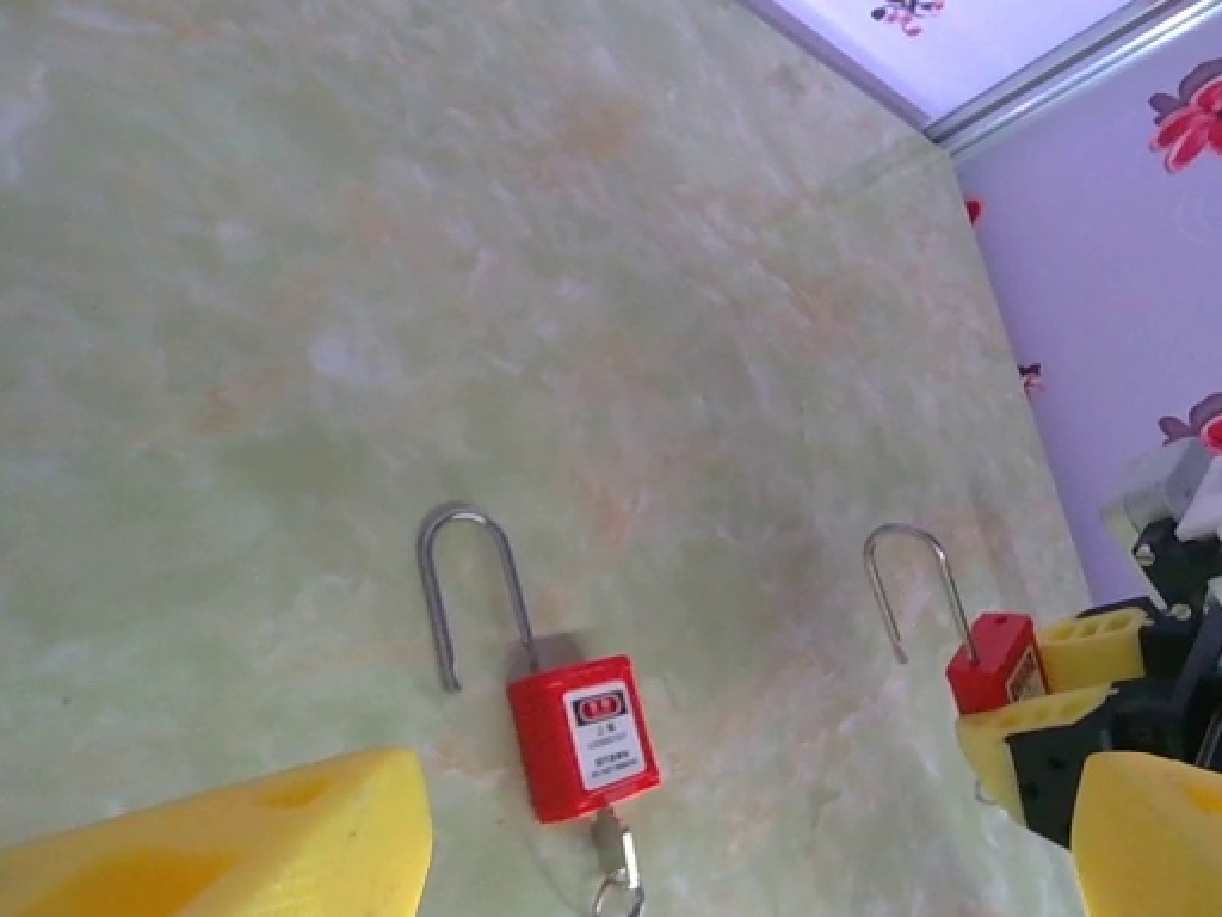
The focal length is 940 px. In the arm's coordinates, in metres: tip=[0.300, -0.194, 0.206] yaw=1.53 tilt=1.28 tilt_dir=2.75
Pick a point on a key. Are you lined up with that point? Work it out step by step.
Key: pixel (609, 863)
Spot straight below the gripper: (77, 911)
Gap right in the image ≈ 0.145 m
Gap up in the image ≈ 0.032 m
Image right, in the arm's axes = (cos(yaw), sin(yaw)) = (cos(1.53), sin(1.53)) = (0.041, 0.999)
Image up, in the arm's axes = (-sin(yaw), cos(yaw)) = (-0.999, 0.041)
Move = gap right * image right + gap up * image up = 0.145 * (0.041, 0.999) + 0.032 * (-0.999, 0.041) = (-0.026, 0.146) m
New position = tip + move = (0.300, -0.194) + (-0.026, 0.146) = (0.274, -0.048) m
Distance to move = sqrt((-0.026)^2 + 0.146^2) = 0.148 m
Lined up (within 0.02 m)? 0.148 >= 0.02, so no
